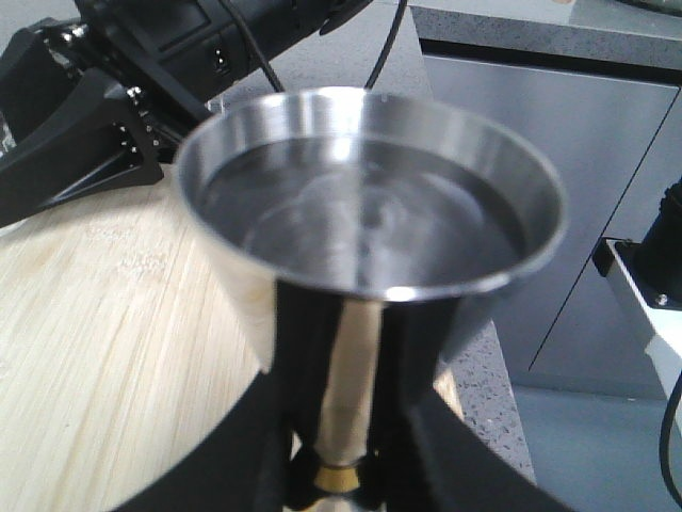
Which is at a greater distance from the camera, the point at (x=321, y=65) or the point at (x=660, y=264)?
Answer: point at (x=321, y=65)
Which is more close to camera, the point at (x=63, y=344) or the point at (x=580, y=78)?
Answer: point at (x=63, y=344)
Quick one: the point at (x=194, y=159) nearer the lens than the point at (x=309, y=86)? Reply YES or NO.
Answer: YES
